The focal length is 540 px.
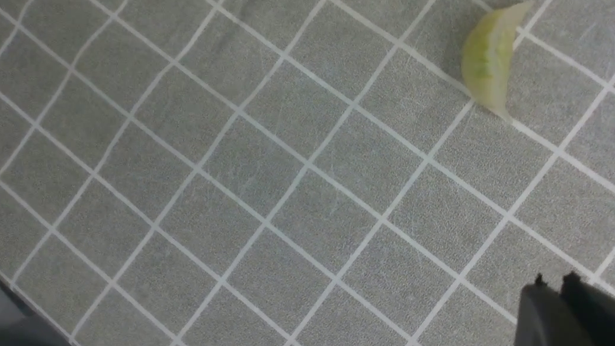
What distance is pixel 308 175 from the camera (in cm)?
28.2

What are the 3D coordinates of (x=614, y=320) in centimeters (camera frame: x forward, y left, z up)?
(9.0, -5.3, -2.6)

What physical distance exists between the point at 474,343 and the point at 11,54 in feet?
1.011

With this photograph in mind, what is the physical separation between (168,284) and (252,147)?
86mm

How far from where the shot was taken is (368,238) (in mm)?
271

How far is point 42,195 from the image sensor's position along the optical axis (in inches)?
12.55

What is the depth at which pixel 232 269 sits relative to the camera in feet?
0.938

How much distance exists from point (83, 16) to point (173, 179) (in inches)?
4.42

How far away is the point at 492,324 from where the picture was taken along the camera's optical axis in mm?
252

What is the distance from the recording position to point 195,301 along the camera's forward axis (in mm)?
289

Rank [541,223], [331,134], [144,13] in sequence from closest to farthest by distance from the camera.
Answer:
[541,223] → [331,134] → [144,13]

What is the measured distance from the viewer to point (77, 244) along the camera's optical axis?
309 millimetres

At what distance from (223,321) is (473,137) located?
0.527ft

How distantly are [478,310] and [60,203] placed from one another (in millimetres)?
236

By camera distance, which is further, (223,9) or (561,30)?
(223,9)

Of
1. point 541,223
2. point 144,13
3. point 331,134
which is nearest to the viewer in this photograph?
point 541,223

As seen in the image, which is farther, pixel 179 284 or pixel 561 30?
pixel 179 284

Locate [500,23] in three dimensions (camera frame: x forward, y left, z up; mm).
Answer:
(250, -90, 70)

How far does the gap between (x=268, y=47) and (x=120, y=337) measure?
6.93 inches

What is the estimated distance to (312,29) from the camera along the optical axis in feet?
0.958

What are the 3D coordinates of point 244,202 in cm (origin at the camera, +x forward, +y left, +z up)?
(29.0, 3.3, -1.6)

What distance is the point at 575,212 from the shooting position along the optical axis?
250mm

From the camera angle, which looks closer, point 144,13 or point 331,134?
point 331,134
